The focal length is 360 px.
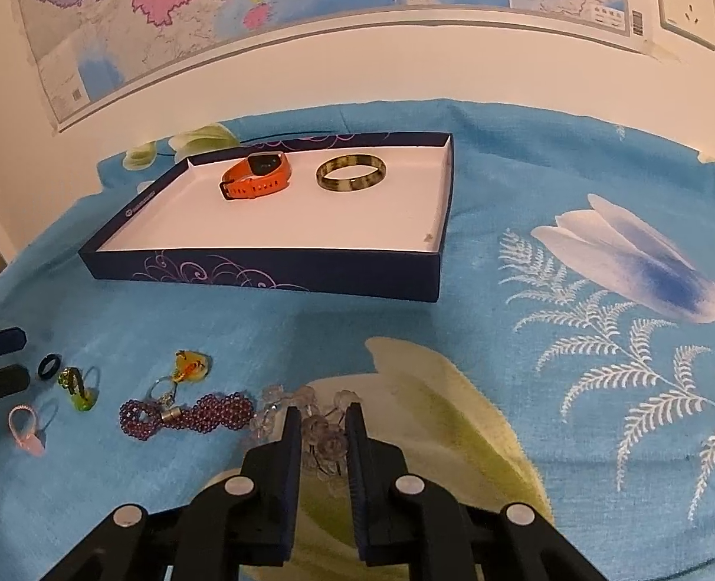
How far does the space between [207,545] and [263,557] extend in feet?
0.045

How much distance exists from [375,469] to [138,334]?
0.191 m

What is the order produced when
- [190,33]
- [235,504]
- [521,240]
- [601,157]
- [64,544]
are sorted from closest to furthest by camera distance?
[235,504]
[64,544]
[521,240]
[601,157]
[190,33]

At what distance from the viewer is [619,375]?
13.7 centimetres

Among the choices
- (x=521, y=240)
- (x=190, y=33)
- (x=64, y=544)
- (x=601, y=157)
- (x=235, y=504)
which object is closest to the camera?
(x=235, y=504)

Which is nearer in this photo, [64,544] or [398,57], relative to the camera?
[64,544]

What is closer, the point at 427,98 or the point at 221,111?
the point at 427,98

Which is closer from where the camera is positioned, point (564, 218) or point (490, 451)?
point (490, 451)

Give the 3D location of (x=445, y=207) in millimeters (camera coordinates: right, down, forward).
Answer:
(55, -53, 219)

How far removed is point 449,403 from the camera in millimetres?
143

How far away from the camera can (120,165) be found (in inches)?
19.42

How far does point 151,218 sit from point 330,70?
0.256 m

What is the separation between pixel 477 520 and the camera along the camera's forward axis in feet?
0.222

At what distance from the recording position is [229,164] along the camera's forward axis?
1.205 feet

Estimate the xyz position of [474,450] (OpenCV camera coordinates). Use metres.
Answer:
(0.046, 0.060, 0.125)

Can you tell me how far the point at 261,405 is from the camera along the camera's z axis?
0.154 metres

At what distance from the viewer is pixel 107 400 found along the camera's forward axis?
165 mm

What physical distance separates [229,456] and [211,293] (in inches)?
4.62

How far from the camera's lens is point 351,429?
0.101 m

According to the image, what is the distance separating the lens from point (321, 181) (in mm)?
299

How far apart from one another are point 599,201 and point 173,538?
335mm

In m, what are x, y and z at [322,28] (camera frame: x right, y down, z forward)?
(-0.030, -0.294, 0.326)

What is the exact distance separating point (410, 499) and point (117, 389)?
0.181m
